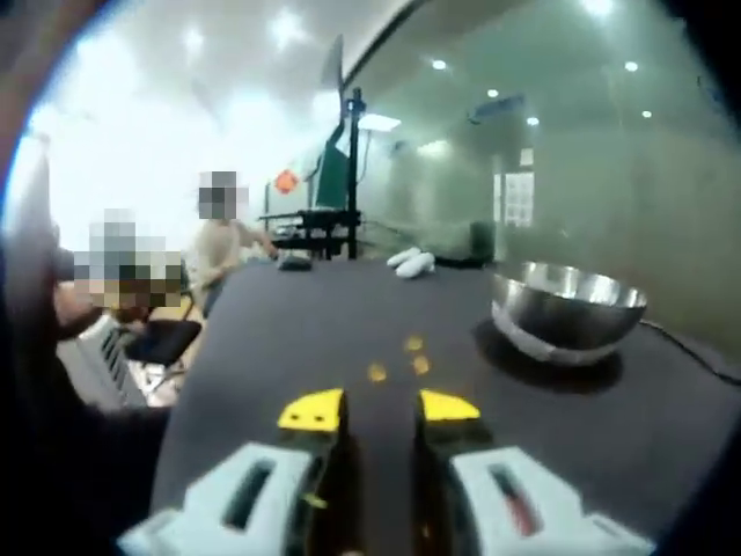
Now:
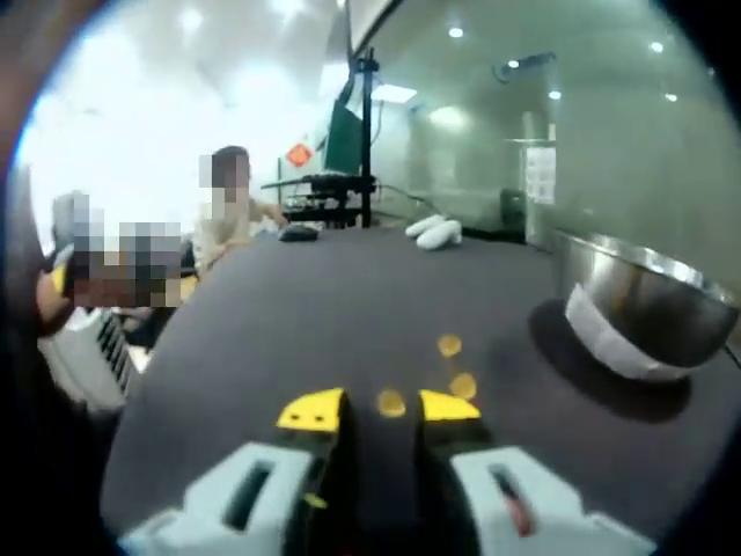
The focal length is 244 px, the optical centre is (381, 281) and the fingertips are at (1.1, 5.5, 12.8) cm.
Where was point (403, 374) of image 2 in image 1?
[382, 376]
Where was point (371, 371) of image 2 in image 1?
[356, 375]
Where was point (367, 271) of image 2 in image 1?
[356, 297]
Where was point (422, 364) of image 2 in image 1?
[397, 369]
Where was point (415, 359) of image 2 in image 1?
[392, 366]
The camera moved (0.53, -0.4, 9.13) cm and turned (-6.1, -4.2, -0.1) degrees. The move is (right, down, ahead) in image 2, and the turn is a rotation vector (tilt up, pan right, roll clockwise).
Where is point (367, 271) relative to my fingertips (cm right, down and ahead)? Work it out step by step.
Match in image 1: (356, 297)
Lens distortion: small
Without the rotation = (356, 297) rotated by (6.1, 4.2, 0.1) degrees = (374, 271)
Shift in x = 374 - 367 = 7 px, too small to triangulate
Estimated depth ~ 33.5 cm
Right of the camera = (x - centre x) * depth / focal length = (367 - 381) * 33.5 / 244 = -1.9 cm
Down from the camera = (y - centre y) * depth / focal length = (271 - 281) * 33.5 / 244 = -1.4 cm
Offset = (right, down, depth) - fingertips = (-1.9, -1.4, 33.5) - (1.1, 5.5, 12.8) = (-3.0, -6.9, 20.7) cm
Is that point where the fingertips would close? no
